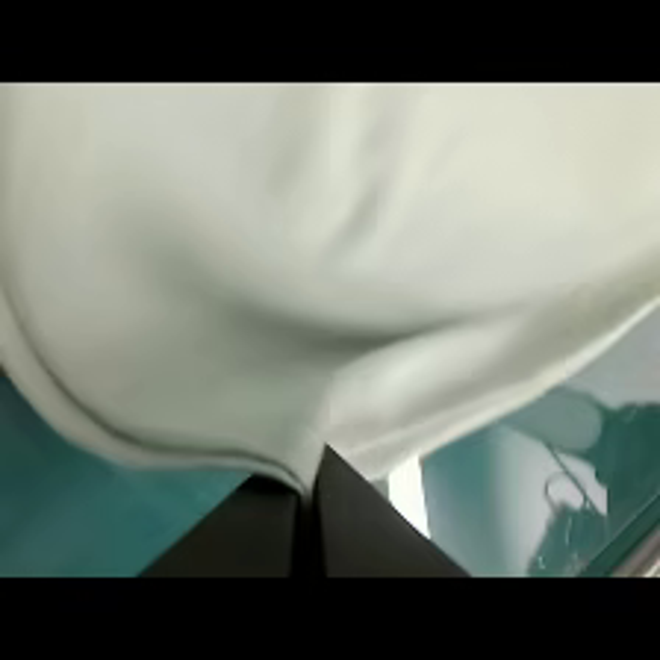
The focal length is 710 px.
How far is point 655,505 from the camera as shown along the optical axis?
1.613ft
